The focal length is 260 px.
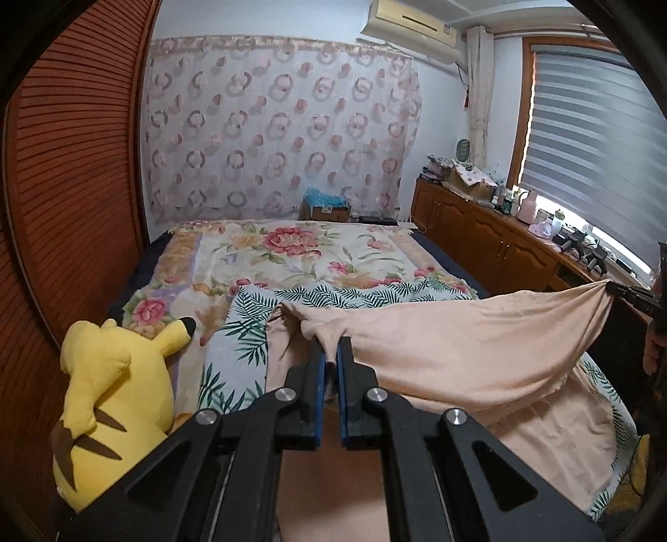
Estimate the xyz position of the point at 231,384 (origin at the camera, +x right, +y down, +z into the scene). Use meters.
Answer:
(-0.107, 0.115, 0.246)

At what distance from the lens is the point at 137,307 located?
0.564 m

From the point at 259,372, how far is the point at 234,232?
1046 mm

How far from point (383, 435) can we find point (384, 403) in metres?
0.011

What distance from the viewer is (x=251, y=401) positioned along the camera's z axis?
0.233 m

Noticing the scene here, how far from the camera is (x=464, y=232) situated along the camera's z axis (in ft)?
5.500

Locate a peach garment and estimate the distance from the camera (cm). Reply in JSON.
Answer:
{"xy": [459, 359], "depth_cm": 14.0}

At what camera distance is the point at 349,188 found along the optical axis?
6.640 feet

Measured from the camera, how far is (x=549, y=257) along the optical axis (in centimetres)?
101.9

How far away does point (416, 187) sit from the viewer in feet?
7.201

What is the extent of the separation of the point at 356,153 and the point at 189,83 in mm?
1443

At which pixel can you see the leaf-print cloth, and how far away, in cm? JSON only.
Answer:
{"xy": [246, 329], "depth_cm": 32.1}

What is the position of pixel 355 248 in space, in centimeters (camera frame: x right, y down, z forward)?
(11.9, -13.6, 122.1)

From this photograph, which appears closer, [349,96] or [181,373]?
[181,373]

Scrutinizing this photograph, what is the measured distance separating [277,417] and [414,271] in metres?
1.089

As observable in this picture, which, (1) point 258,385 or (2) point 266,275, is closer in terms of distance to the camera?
(1) point 258,385

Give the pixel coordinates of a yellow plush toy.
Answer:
[113,400]

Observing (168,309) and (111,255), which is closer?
(168,309)

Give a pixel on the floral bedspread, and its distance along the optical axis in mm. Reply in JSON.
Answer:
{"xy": [292, 250], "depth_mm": 1116}

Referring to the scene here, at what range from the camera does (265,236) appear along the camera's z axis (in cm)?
120.2

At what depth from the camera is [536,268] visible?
110.1cm
